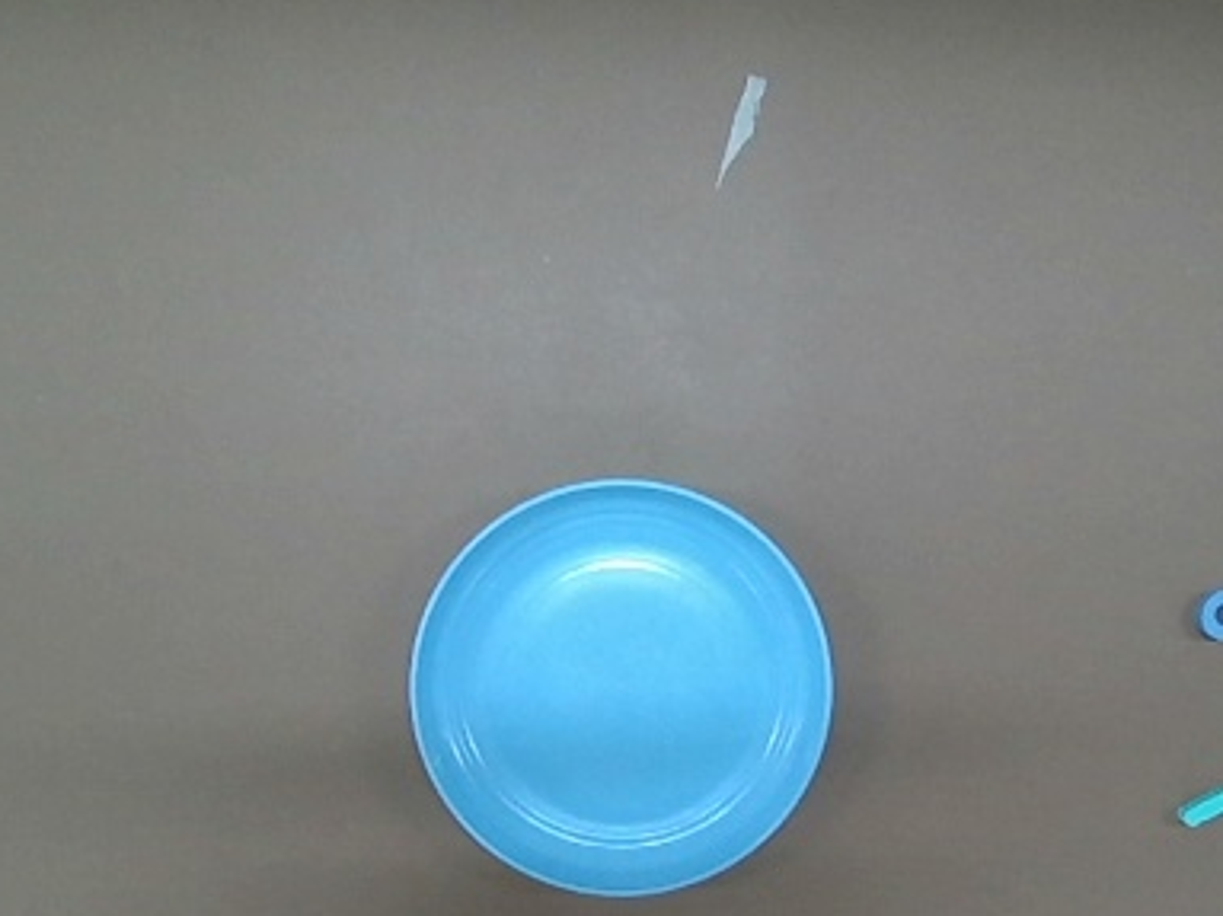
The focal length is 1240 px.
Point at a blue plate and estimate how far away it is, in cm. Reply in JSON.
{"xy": [617, 671], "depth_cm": 59.8}
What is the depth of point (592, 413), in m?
0.592
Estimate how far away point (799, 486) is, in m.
0.598
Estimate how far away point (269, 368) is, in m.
0.585
